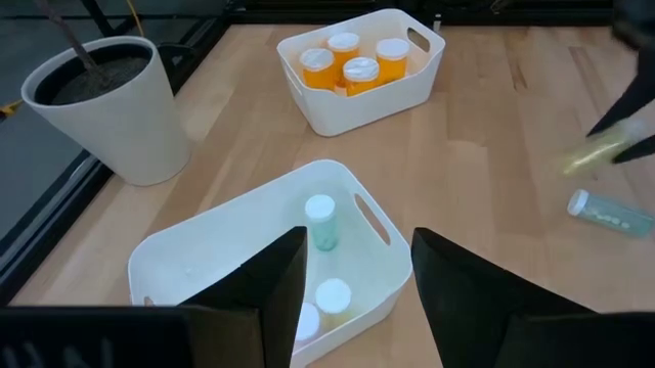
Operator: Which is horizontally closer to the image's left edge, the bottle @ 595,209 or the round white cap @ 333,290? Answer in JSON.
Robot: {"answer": "the round white cap"}
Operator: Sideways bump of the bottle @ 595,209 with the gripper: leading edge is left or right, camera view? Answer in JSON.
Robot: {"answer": "right"}
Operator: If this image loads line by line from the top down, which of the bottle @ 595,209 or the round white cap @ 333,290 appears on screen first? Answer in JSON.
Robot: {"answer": "the bottle"}
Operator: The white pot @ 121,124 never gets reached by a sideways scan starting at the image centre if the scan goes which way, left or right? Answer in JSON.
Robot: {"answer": "right"}
